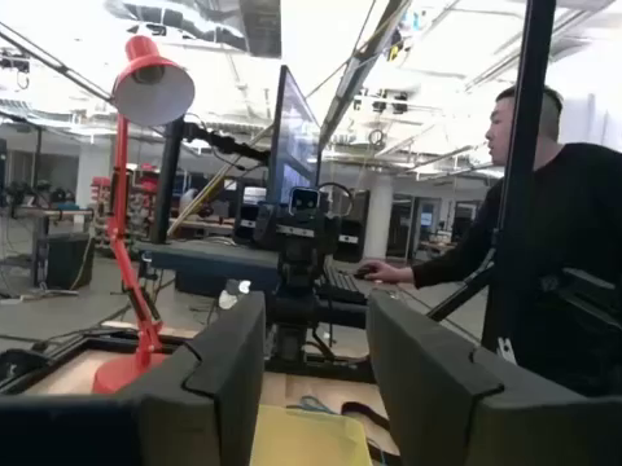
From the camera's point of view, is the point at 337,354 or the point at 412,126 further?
the point at 412,126

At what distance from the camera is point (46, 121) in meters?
4.317

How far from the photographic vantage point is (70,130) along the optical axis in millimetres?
4344

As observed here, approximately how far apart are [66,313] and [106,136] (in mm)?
2347

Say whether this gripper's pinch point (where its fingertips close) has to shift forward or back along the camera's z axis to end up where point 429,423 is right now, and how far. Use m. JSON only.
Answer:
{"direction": "back", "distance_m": 0.037}

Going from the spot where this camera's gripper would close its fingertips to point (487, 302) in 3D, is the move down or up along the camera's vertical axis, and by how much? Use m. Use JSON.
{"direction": "down", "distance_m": 0.105}

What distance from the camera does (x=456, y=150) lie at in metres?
4.482

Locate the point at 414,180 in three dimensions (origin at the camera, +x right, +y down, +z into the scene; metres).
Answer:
(1.091, -0.561, 4.586)

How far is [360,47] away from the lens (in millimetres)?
2813

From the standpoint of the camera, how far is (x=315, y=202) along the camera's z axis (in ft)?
2.039

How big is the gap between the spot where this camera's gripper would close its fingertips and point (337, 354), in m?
0.561

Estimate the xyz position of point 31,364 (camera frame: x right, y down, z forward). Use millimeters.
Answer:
(-363, 171, 514)

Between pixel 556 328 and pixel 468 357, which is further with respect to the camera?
pixel 556 328

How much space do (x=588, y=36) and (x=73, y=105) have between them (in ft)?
15.398

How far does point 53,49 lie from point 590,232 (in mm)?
4616

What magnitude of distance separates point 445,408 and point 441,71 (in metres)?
4.346

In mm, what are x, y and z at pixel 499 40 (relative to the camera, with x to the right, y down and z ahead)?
(1459, -1497, 3369)

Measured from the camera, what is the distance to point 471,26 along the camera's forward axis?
3.176 meters

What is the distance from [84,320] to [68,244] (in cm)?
109.9

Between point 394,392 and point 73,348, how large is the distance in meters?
0.624

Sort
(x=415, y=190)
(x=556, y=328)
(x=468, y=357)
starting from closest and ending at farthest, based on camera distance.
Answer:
(x=468, y=357), (x=556, y=328), (x=415, y=190)

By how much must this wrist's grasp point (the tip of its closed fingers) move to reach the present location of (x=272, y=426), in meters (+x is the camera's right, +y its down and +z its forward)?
(-0.042, 0.181, 0.321)

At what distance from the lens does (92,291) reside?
10.983ft

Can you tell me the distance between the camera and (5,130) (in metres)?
4.225

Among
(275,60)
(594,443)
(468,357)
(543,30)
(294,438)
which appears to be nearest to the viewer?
(594,443)

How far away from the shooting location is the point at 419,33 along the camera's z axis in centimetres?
311.8

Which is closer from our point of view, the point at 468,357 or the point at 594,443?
the point at 594,443
